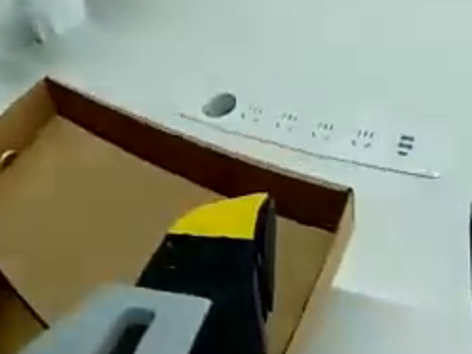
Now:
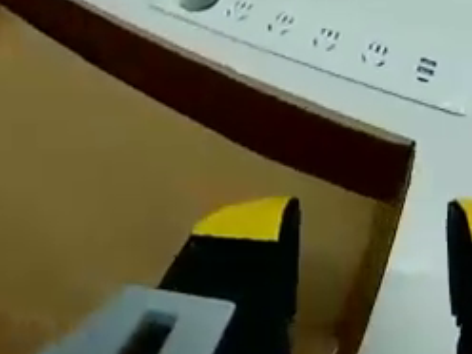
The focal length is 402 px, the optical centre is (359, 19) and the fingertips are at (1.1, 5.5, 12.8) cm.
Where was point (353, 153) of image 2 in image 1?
[317, 197]
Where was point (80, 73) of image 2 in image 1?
[124, 163]
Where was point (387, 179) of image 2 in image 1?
[332, 219]
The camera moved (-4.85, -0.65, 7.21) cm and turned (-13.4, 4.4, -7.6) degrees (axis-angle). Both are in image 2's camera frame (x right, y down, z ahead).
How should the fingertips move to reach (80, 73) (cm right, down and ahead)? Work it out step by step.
Match in image 1: (124, 163)
Lens distortion: too large to triangulate
Depth ≈ 17.8 cm
Right of the camera ≈ -15.1 cm
Down from the camera ≈ 2.9 cm
Offset = (right, down, depth) − fingertips = (-15.1, 2.9, 17.8) − (1.1, 5.5, 12.8) = (-16.2, -2.6, 5.0) cm
Between the fingers? no
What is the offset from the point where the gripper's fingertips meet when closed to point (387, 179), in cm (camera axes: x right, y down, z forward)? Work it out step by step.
Match in image 1: (332, 219)
Lens distortion: significant, but it mostly cancels in the depth
Corrected for the turn = (332, 219) rotated by (13.4, -4.4, 7.6) degrees = (286, 107)
Parallax in x = 286 − 387 = -101 px
Pixels from centre = 286 − 359 = -73 px
Depth = (focal length × move right − pixels from centre × move ahead) / parallax = (402 × (-4.85) − (-73) × 7.21) / (-101) = (-1949.7 − (-526.33)) / (-101) = -1423.37 / (-101) = 14.1 cm
Right of the camera ≈ 1.0 cm
Down from the camera ≈ 6.0 cm
Offset = (right, down, depth) − fingertips = (1.0, 6.0, 14.1) − (1.1, 5.5, 12.8) = (-0.1, 0.5, 1.3) cm
Between the fingers? maybe
